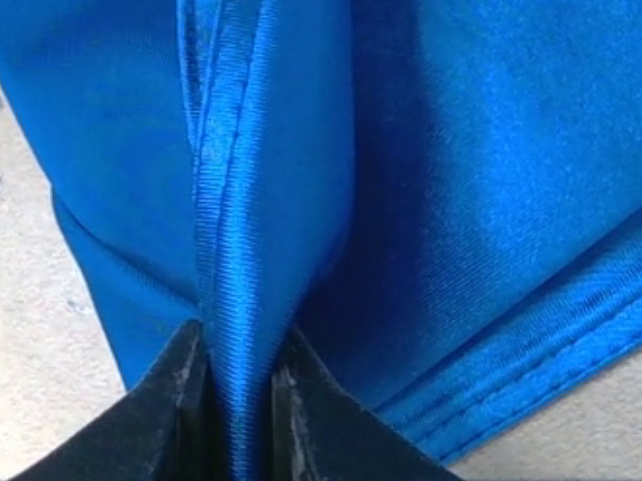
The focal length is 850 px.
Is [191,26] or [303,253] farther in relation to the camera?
[191,26]

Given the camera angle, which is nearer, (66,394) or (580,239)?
(580,239)

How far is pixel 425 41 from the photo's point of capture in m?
0.150

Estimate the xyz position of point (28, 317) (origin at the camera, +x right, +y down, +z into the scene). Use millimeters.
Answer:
(-68, 18, 189)

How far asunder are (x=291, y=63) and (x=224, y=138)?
0.017 metres

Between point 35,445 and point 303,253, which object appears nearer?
point 303,253

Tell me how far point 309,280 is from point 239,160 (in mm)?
22

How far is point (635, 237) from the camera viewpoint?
139mm

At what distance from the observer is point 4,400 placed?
0.629 ft

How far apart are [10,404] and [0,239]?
3.9 cm

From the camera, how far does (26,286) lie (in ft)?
0.620

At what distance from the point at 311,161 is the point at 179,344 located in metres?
0.035

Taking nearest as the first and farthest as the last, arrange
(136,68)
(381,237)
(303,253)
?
(303,253)
(381,237)
(136,68)

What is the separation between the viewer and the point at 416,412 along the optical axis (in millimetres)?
152

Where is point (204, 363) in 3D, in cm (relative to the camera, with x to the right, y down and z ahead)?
(-1.7, 1.7, 11.9)

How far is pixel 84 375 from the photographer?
0.183 metres

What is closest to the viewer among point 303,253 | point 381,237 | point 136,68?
point 303,253

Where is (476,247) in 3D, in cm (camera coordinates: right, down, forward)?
(2.6, 0.1, 14.6)

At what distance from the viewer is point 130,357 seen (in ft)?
0.570

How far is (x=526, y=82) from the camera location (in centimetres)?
14.4

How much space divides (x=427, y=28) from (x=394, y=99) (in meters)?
0.014

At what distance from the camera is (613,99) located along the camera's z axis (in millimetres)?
138

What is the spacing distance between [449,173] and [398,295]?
0.076 ft
